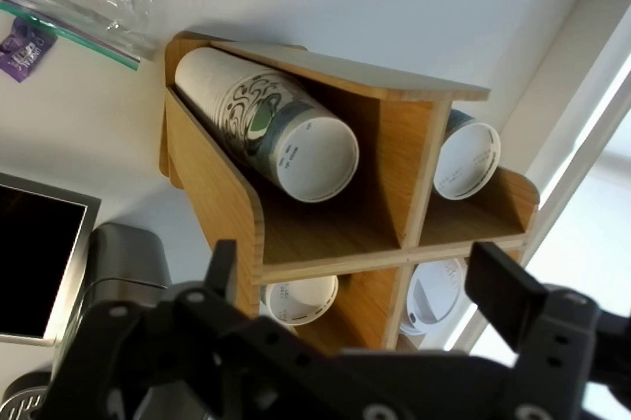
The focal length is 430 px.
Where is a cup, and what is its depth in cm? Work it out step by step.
Location: (471, 147)
Opposite edges: (458, 199), (478, 121)
Apparent span = sqrt((478 - 458)^2 + (199 - 121)^2) = 81 px
Real span ≈ 6.5 cm
Depth = focal length * real span / apparent span = 430 * 6.5 / 81 = 34.5 cm
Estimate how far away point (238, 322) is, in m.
0.098
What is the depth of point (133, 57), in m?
0.603
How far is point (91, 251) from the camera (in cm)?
65.7
